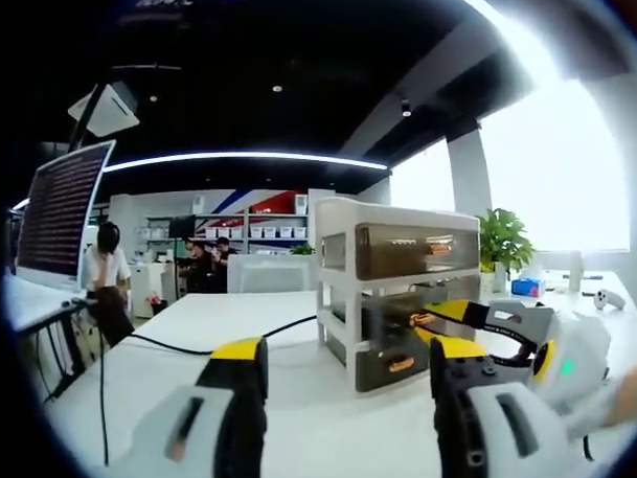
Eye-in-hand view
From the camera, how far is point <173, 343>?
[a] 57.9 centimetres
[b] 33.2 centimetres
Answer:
b
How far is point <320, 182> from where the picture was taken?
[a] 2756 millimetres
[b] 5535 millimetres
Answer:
b
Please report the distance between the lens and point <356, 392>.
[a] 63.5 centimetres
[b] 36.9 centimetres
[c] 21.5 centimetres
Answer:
c
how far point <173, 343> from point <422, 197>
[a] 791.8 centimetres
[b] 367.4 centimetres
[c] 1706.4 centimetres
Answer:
b
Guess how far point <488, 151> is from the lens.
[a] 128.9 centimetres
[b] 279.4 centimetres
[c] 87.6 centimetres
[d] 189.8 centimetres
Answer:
d
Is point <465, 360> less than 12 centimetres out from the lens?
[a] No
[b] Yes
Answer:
b
